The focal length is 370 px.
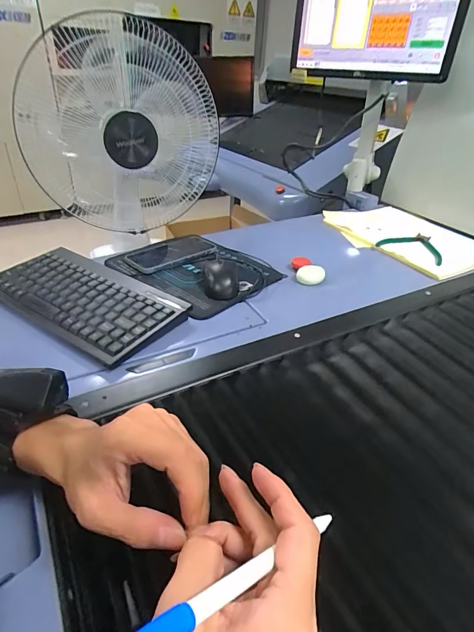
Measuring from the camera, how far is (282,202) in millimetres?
1590

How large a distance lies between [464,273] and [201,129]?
0.770m

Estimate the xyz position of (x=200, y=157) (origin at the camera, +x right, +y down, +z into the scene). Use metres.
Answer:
(-0.113, -0.496, 1.161)

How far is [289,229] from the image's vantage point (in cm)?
83.7

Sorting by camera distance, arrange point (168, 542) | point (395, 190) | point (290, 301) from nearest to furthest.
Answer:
1. point (168, 542)
2. point (290, 301)
3. point (395, 190)

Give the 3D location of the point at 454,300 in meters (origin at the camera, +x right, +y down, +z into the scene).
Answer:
(0.366, -0.026, 0.625)

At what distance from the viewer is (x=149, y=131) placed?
0.875 m

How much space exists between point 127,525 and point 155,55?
98.3cm

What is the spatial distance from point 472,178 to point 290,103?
4.918ft

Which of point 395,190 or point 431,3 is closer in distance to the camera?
point 431,3

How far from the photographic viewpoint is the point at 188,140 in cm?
109.5

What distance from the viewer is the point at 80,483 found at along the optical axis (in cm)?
23.6

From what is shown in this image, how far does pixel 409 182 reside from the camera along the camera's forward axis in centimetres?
104.8

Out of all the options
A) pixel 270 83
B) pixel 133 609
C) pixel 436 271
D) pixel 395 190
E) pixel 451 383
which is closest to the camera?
pixel 133 609

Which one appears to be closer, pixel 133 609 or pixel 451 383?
pixel 133 609

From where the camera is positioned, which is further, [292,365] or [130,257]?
[130,257]

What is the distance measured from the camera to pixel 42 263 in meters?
0.587

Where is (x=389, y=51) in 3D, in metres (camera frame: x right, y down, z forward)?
(0.330, -0.572, 0.804)

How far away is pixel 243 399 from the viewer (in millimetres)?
418

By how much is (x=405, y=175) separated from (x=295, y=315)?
0.731 m

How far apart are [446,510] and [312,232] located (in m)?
0.610

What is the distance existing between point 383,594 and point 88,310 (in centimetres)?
43.4

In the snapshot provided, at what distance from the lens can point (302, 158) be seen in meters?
1.711
